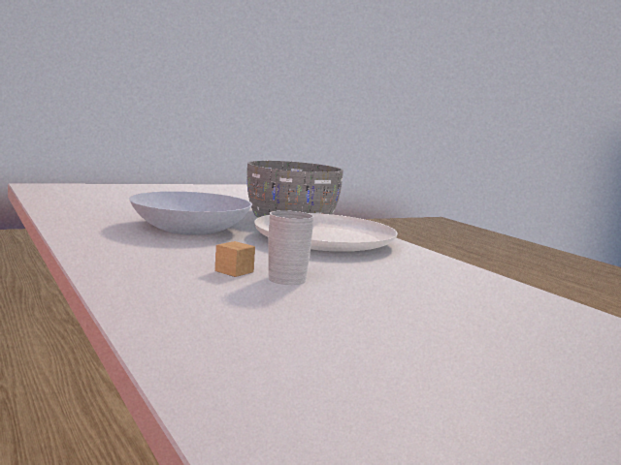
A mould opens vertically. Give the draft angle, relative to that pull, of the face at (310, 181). 1°.
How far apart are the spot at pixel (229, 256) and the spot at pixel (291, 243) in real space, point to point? 79 millimeters.
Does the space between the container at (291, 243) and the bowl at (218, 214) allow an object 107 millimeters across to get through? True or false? True.
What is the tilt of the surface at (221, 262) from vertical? 0°.
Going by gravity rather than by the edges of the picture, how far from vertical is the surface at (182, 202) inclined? 40°.
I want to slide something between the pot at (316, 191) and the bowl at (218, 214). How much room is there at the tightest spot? 57 millimeters.
